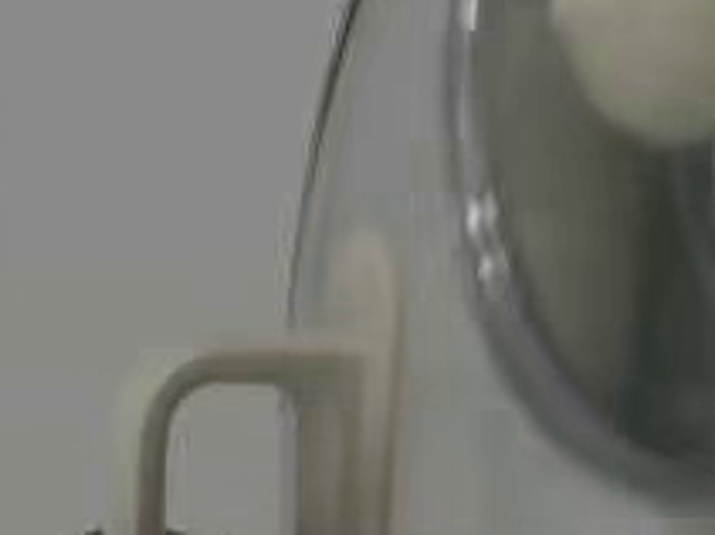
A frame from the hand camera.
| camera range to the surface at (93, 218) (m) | 0.526 |
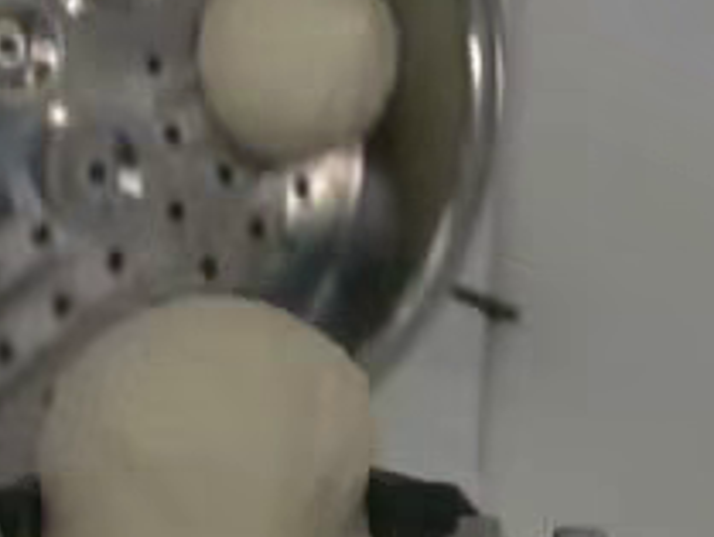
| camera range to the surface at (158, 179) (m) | 0.384 |
